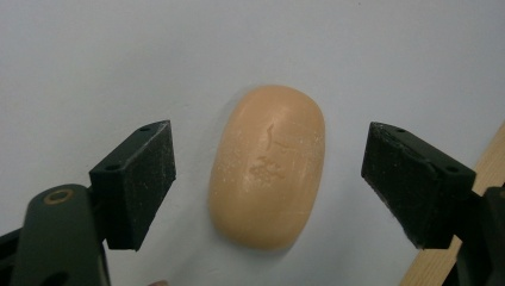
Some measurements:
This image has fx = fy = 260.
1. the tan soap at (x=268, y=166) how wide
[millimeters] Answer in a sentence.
Side to side, the width of the tan soap at (x=268, y=166) is about 56 mm.
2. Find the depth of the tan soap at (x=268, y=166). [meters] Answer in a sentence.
The depth of the tan soap at (x=268, y=166) is 0.133 m.
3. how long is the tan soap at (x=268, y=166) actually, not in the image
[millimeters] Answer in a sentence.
The estimate for the length of the tan soap at (x=268, y=166) is 90 mm.
